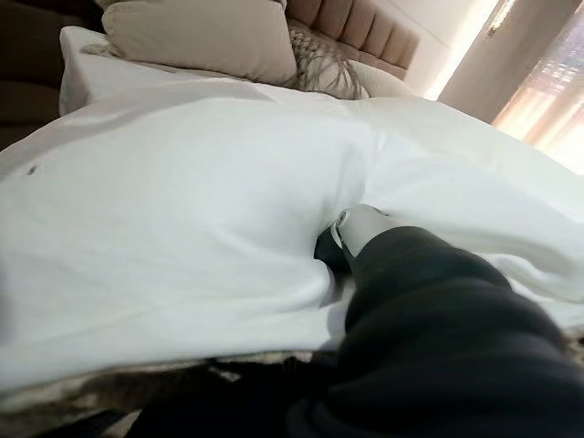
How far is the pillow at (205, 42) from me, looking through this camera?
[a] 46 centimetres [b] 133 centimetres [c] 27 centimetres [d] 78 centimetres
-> d
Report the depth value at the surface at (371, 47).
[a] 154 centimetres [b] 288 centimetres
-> a
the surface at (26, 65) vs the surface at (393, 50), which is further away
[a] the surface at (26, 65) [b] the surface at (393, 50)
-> b
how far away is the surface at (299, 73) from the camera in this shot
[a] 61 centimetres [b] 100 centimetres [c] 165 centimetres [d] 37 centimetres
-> b
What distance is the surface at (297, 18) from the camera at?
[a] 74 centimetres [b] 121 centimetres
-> b
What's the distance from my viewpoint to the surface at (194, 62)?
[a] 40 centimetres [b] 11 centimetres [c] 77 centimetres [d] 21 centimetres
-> c
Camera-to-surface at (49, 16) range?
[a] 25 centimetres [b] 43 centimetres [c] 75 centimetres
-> c
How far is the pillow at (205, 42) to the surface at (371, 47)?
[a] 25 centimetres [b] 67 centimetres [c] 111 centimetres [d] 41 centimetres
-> c
